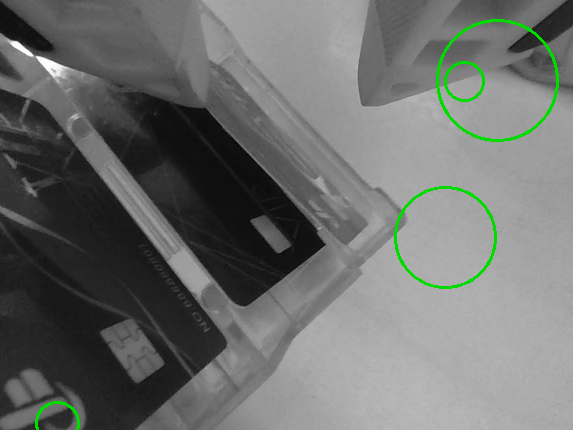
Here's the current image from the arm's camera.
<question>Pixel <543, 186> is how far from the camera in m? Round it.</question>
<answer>0.13 m</answer>
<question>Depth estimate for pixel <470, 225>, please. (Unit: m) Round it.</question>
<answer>0.13 m</answer>
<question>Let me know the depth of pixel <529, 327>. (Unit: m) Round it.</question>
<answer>0.13 m</answer>
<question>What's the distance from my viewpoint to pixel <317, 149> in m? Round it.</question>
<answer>0.14 m</answer>
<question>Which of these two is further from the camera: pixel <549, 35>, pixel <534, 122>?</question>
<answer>pixel <534, 122></answer>
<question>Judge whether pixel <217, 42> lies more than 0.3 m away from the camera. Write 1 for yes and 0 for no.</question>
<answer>0</answer>
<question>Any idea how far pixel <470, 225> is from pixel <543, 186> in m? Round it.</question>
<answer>0.03 m</answer>
